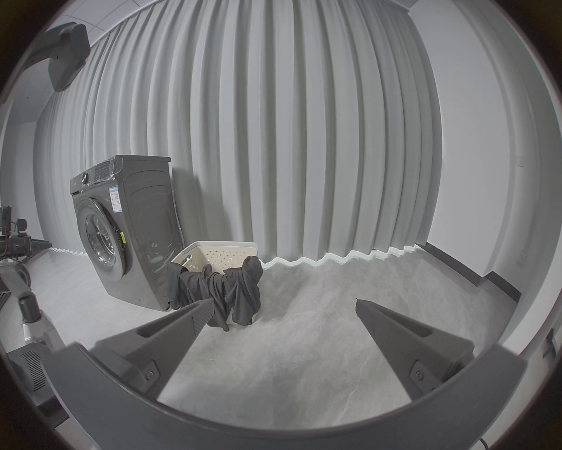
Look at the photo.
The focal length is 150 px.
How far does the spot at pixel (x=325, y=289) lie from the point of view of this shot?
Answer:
Around 91.3 cm.
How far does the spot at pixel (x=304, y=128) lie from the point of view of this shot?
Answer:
Around 92.1 cm.
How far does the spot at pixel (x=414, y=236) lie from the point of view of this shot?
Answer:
Around 123.1 cm.
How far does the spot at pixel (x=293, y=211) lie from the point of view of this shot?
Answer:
Around 106.0 cm.
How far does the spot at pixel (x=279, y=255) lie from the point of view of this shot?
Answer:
Around 122.5 cm.
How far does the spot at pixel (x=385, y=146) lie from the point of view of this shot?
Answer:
Around 94.6 cm.
